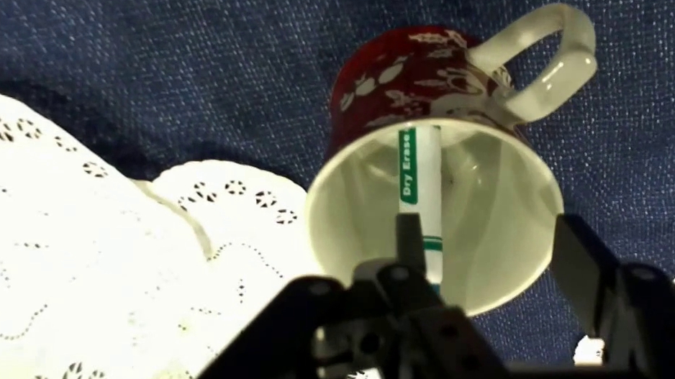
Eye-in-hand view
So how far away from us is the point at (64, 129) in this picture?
Its depth is about 11.3 inches.

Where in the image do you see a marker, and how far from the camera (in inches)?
(432, 203), 8.5 inches

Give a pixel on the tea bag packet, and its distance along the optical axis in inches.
The camera can't see the tea bag packet from here.

